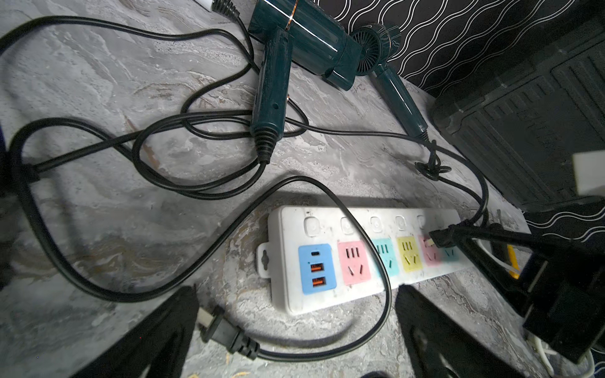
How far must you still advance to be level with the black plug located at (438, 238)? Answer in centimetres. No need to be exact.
13cm.
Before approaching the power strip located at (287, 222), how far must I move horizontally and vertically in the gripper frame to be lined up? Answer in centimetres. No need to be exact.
Left by 1cm, down by 2cm.
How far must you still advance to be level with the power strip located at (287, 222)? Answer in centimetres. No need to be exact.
8cm.
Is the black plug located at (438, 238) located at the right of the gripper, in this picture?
Yes.
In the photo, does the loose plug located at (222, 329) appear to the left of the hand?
Yes.
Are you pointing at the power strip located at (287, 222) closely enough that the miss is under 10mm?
No.
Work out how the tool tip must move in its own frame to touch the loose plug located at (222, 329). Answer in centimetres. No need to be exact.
Left by 5cm, down by 5cm, forward by 2cm.
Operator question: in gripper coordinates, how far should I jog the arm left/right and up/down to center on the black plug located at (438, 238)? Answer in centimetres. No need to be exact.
Right by 17cm, down by 8cm.
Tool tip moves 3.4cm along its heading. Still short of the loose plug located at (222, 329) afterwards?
No.
